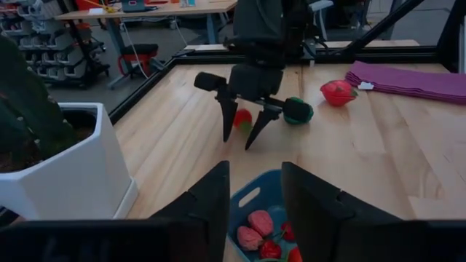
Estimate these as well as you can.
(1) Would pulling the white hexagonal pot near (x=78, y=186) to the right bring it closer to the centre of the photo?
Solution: yes
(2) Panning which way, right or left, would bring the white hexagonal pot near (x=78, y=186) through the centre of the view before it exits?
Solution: left
